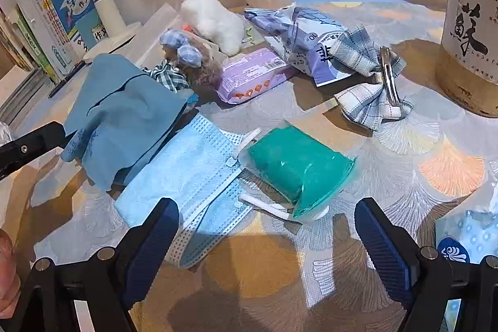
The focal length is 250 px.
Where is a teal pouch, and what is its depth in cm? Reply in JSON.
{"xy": [308, 172], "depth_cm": 12.8}
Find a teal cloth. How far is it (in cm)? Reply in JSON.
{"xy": [120, 119], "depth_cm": 14.4}
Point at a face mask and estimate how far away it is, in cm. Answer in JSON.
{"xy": [195, 170], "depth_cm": 14.9}
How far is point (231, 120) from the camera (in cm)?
20.4
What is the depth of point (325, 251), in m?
0.121
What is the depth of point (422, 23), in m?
0.265
